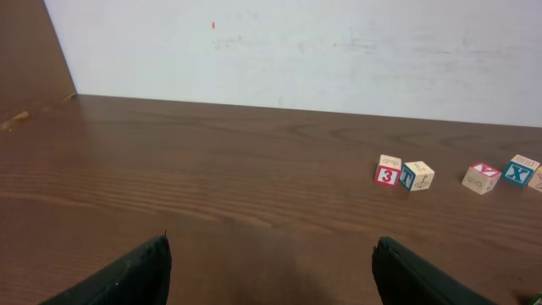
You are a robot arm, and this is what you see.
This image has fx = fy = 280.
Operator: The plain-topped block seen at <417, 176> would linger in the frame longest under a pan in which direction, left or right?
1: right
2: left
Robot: 1
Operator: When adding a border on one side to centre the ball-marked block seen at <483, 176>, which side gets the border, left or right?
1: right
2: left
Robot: 1
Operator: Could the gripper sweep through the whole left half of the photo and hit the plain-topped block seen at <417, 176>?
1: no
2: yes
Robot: 1
